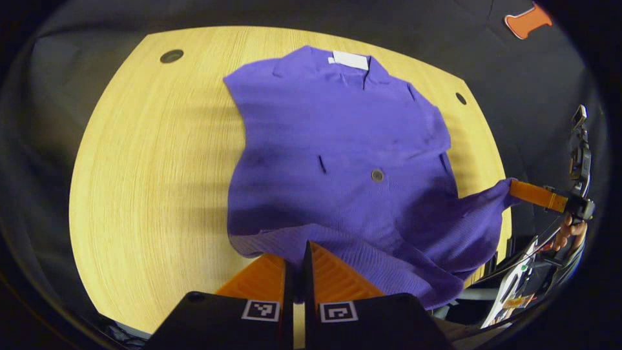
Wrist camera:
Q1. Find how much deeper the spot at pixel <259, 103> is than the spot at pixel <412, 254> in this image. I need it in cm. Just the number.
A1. 7.3

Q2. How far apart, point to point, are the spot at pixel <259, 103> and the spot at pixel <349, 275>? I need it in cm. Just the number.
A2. 33.2

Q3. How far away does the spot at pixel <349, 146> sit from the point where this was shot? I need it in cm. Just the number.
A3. 34.5

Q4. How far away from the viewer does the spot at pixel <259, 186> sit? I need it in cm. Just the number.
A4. 29.1

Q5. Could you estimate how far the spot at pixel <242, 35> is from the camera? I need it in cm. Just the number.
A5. 37.5

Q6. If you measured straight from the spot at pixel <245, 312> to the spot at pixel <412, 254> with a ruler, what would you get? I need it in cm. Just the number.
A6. 27.9

